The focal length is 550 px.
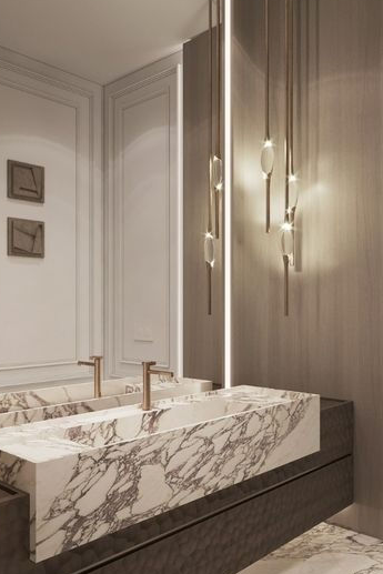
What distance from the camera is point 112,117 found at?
5.56 feet

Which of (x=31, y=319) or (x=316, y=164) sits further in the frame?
(x=316, y=164)

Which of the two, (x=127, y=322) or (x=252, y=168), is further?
(x=252, y=168)

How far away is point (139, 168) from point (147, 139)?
0.35ft

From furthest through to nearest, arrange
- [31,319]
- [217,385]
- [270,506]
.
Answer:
[217,385] → [270,506] → [31,319]

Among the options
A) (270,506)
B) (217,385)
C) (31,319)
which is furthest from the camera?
(217,385)

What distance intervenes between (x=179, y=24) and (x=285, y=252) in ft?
3.30

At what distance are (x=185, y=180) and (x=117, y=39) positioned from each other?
1.63ft

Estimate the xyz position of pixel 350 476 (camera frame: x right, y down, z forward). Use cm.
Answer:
(67, 80, 227)

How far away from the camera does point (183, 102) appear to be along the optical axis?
1955 mm

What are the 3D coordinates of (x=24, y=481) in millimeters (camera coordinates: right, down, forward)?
(-350, 409, 1152)

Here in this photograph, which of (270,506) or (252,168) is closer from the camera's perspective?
(270,506)

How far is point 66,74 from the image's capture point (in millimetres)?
1598

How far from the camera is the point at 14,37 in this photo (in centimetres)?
149

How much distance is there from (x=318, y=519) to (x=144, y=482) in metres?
1.02

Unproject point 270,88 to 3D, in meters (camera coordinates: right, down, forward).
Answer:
(0.36, -0.89, 2.50)

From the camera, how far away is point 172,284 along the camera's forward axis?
191 cm

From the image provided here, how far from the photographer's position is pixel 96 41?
5.50ft

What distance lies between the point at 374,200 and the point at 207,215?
2.32 ft

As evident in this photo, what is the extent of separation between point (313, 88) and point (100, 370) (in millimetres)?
1570

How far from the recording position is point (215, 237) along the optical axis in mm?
2169

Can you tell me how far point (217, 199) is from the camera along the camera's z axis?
7.09ft

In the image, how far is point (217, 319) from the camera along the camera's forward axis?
2221 mm
